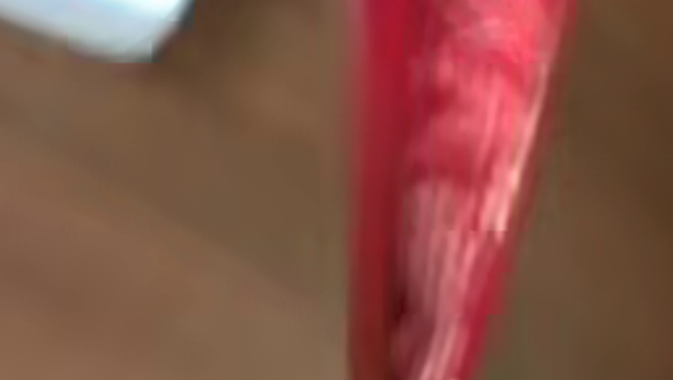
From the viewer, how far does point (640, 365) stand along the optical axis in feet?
1.310

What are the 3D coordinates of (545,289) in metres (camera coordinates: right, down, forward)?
(0.094, 0.045, 0.374)

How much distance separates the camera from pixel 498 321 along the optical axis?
36.4cm

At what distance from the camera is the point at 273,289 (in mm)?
319

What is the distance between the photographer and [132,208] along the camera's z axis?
0.974ft

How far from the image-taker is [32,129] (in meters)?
0.283

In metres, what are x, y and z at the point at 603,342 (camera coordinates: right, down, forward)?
(0.126, 0.071, 0.389)

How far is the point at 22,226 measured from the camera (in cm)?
28.2

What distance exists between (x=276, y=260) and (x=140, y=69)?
8.4 centimetres

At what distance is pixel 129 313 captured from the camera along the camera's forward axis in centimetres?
29.6

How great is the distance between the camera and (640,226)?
1.311ft

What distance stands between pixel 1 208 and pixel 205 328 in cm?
8.0

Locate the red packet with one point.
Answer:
(467, 69)
